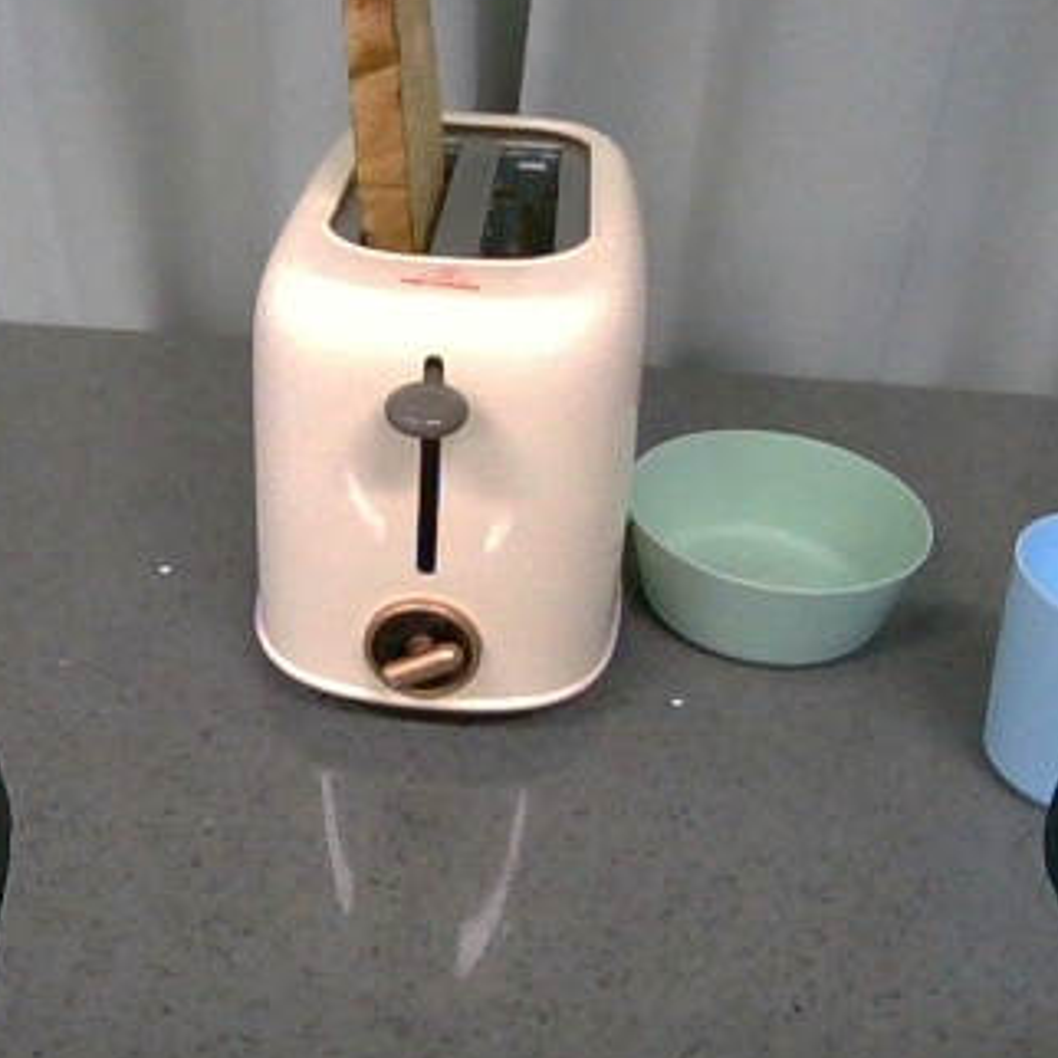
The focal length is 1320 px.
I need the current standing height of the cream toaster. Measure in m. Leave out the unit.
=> 0.170
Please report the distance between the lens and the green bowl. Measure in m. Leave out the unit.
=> 0.567
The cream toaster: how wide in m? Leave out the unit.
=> 0.121
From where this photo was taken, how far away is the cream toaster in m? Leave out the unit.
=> 0.392
